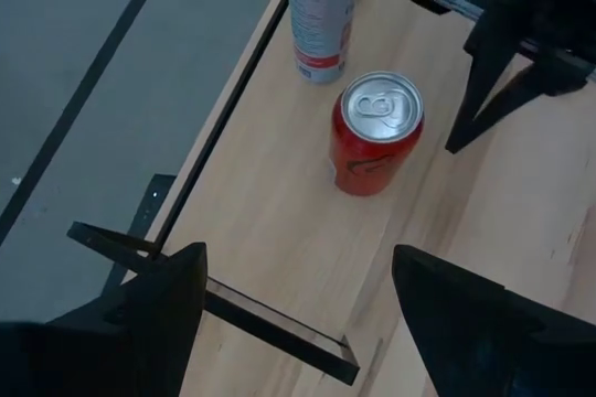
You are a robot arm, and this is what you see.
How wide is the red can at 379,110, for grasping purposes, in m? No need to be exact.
0.06 m
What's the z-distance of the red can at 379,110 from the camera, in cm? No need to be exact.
24 cm
